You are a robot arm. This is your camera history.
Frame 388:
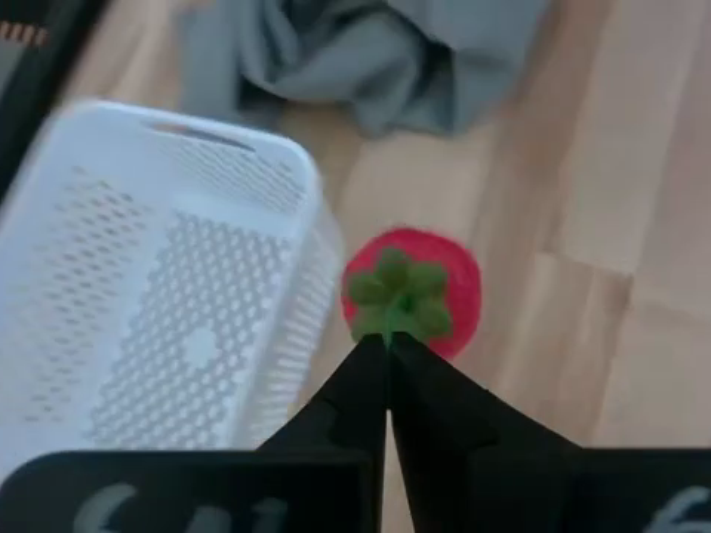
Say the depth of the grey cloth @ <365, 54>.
Roughly 25.9cm.
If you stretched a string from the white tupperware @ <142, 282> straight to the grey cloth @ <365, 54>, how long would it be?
Roughly 18.9cm.
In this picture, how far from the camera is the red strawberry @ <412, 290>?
Roughly 12.0cm.
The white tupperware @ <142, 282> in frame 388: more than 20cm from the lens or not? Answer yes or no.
Yes.
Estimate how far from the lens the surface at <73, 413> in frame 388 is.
Roughly 26.9cm.
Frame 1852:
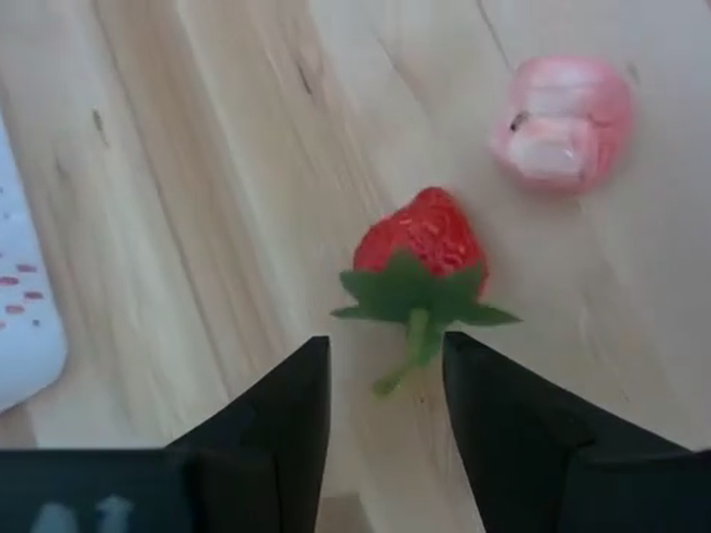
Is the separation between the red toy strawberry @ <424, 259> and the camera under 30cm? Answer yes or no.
Yes.
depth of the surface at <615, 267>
Roughly 11.9cm.
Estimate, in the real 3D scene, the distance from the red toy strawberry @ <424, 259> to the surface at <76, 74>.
Roughly 16.7cm.
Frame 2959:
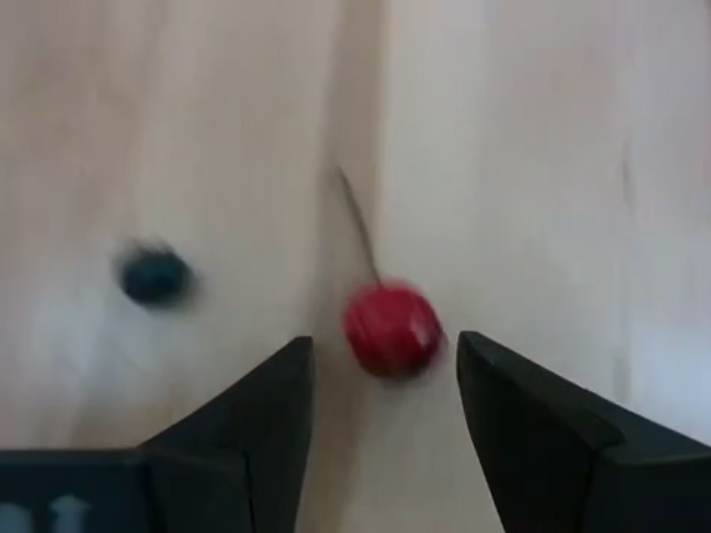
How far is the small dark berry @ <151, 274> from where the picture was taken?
Roughly 10.3cm.
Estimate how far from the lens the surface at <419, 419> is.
Roughly 11.7cm.
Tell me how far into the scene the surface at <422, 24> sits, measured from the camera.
Roughly 14.0cm.
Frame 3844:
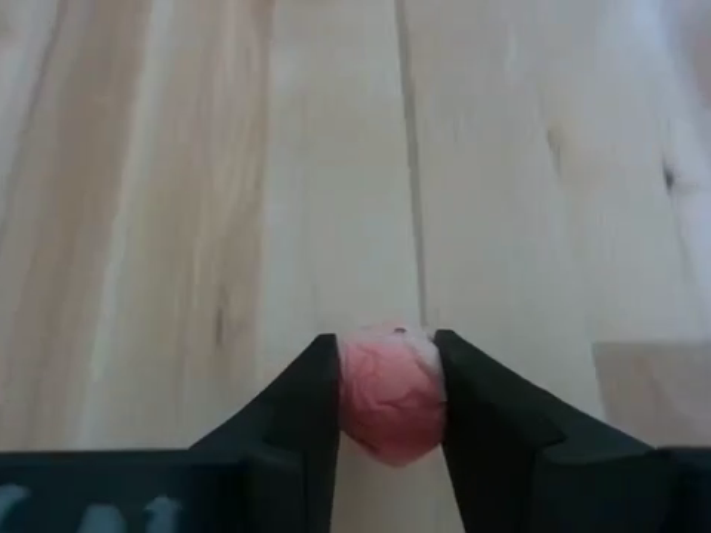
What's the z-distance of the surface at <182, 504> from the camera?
Roughly 3.5cm.
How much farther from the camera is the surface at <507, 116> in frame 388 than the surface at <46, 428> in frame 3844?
15.4cm.
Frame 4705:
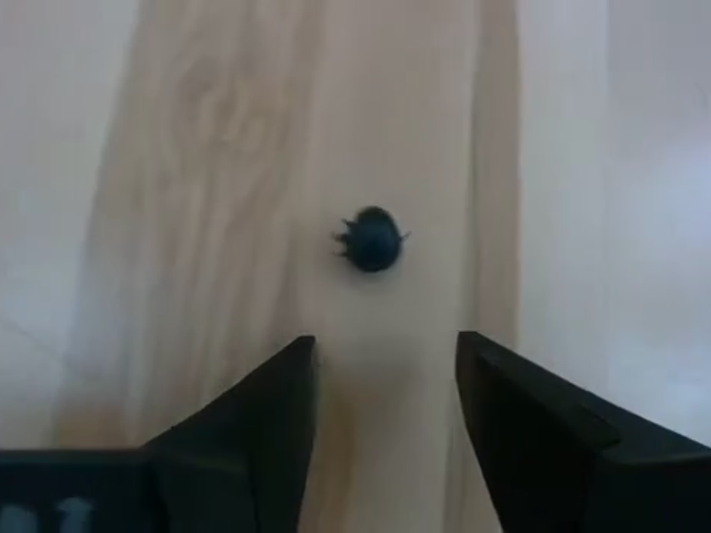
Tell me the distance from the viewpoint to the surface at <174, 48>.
Roughly 11.6cm.
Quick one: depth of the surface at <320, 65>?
Roughly 12.5cm.
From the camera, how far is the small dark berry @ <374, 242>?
Roughly 11.7cm.
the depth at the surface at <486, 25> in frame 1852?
Roughly 13.3cm.
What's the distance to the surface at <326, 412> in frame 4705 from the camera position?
Roughly 10.9cm.
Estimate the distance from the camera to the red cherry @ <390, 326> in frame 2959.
Roughly 10.6cm.
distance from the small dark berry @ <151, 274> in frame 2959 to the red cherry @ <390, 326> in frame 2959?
Roughly 5.3cm.
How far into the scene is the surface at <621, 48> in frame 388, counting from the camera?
Roughly 26.4cm.
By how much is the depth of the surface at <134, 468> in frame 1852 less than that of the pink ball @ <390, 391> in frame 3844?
5.6cm.
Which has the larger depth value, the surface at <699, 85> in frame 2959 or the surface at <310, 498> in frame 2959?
The surface at <699, 85> in frame 2959.
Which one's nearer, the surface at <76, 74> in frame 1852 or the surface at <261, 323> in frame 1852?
The surface at <261, 323> in frame 1852.
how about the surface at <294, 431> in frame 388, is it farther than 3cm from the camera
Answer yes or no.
Yes.
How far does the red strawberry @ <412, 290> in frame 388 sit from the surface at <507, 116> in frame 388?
Roughly 18.8cm.
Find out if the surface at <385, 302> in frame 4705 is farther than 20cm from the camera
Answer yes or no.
No.
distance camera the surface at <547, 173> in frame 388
Roughly 25.5cm.
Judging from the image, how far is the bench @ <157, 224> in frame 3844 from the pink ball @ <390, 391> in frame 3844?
Roughly 8.8cm.
